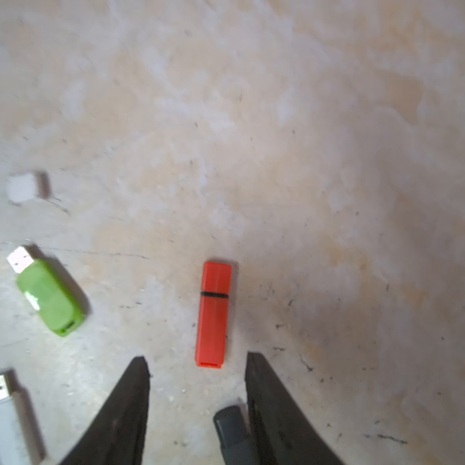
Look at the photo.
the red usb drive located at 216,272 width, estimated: 0.017 metres
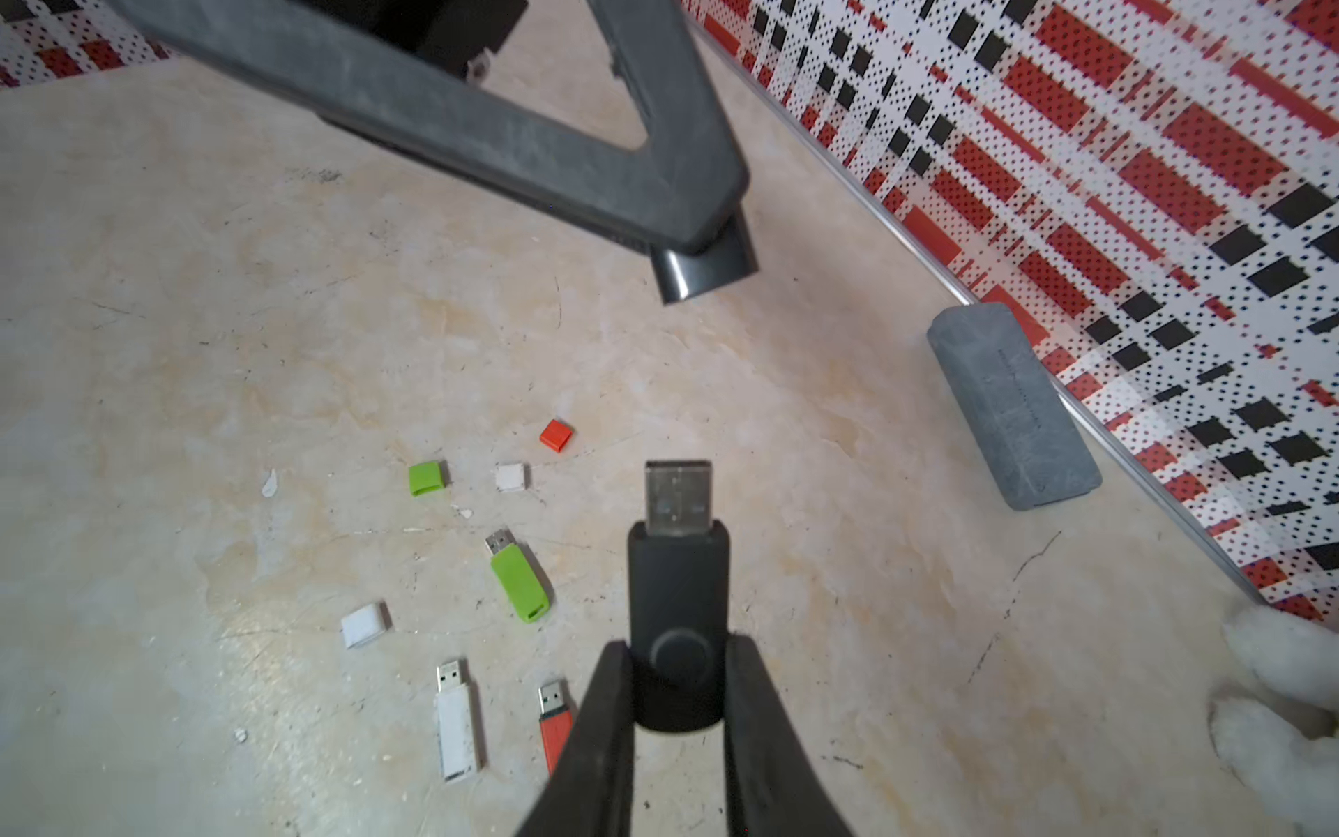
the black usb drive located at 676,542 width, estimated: 0.018 metres
